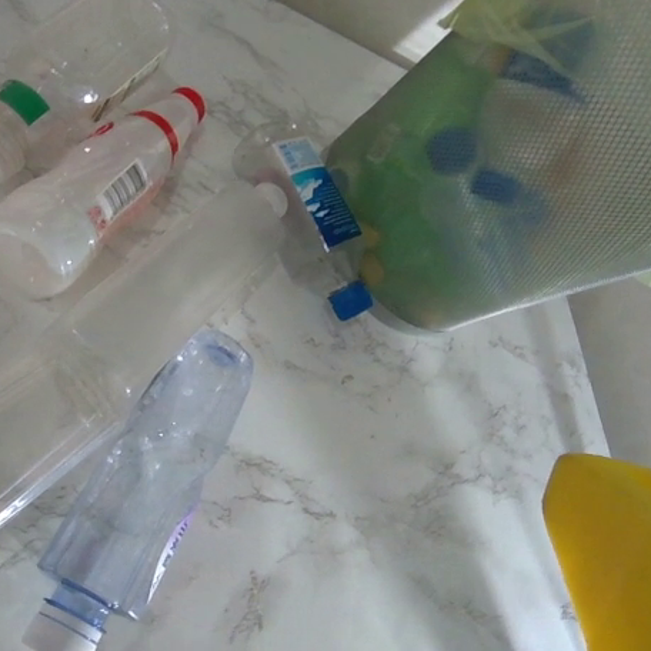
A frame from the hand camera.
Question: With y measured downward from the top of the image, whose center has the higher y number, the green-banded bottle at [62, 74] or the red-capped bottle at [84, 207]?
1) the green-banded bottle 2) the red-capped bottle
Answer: 2)

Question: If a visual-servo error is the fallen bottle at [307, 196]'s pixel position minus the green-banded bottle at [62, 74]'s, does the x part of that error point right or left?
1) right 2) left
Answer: 1)

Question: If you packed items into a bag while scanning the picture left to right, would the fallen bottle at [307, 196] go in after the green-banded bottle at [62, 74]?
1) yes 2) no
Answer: 1)

